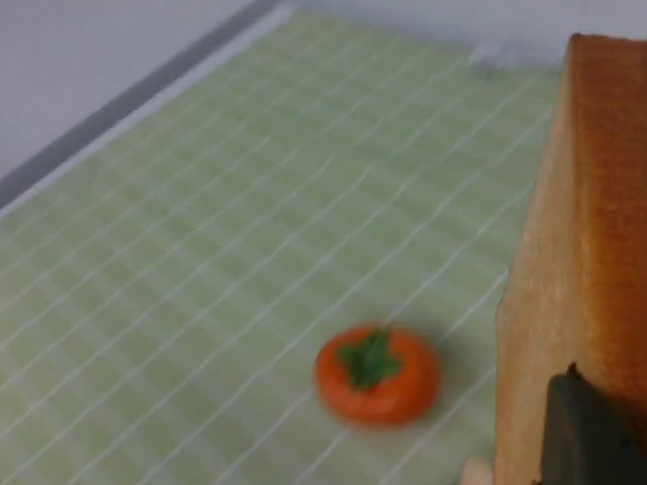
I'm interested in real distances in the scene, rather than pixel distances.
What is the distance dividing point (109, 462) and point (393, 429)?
238mm

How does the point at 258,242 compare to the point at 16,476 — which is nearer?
the point at 16,476

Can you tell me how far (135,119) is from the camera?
94.9cm

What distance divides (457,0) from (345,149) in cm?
19.3

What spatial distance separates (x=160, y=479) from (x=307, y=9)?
2.272 feet

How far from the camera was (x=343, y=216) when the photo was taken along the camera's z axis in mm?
700

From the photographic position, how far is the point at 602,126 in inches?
6.15

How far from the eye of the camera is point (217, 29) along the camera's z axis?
105.4cm

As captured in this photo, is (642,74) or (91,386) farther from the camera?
(91,386)

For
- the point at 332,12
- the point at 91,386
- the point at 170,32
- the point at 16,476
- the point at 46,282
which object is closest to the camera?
the point at 16,476

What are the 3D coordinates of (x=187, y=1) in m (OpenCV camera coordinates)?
(-0.217, -0.384, 1.152)

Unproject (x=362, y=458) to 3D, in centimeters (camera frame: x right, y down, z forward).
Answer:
(2.9, 15.8, 51.7)

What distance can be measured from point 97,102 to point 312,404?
0.632m

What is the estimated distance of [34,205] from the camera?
0.879m

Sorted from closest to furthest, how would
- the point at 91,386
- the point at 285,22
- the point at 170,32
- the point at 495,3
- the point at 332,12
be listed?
the point at 91,386, the point at 495,3, the point at 332,12, the point at 285,22, the point at 170,32

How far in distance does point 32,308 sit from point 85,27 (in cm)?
62.0

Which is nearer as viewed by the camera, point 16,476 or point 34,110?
point 16,476

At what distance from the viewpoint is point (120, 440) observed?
597 mm

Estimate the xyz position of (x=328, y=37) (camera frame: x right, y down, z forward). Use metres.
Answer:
(0.007, -0.274, 0.951)

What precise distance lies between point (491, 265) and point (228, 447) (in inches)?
10.37

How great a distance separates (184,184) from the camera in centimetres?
81.9

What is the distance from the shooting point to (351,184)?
73.1 cm

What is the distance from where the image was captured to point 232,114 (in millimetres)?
890
